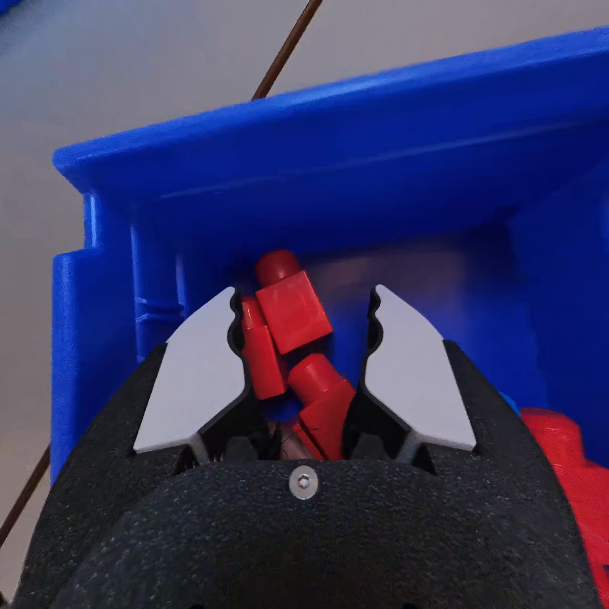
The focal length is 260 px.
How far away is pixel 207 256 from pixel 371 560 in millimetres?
147

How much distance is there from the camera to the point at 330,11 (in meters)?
0.19

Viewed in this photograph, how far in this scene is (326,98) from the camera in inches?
2.85

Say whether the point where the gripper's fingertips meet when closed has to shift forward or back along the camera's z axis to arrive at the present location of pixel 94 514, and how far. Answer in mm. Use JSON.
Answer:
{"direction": "back", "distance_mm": 95}

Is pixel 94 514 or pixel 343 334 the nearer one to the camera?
pixel 94 514

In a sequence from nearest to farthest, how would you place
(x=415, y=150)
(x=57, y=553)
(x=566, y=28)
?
(x=57, y=553) → (x=415, y=150) → (x=566, y=28)

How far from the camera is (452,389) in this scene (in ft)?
0.24

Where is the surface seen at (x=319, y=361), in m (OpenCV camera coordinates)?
(0.008, 0.032, 0.141)

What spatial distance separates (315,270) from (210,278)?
6.6 cm

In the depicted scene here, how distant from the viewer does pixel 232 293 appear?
0.12 meters

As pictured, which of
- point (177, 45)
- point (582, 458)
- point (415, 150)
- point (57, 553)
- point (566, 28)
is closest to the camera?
point (57, 553)

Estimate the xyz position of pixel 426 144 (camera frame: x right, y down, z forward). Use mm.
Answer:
(43, -57, 91)

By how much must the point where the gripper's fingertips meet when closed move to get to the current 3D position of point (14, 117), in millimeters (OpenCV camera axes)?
(-247, -150, 74)

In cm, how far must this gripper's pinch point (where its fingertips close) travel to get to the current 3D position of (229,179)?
6.8

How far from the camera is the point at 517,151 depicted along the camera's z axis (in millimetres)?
98

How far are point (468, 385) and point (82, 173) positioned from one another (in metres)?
0.14

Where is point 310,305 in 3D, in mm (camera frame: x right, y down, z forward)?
(3, 1, 139)

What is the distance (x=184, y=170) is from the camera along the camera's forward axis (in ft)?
0.30

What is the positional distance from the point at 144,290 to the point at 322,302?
9.9cm

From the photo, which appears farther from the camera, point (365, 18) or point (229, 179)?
point (365, 18)

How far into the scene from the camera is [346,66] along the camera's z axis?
185mm

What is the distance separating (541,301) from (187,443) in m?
0.18

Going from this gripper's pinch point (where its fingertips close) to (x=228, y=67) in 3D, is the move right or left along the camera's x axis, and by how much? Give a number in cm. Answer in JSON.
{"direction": "left", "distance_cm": 5.9}

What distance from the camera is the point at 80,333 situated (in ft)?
0.26

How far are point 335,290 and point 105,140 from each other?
0.13m

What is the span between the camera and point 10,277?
0.20m

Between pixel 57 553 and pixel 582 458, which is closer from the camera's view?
pixel 57 553
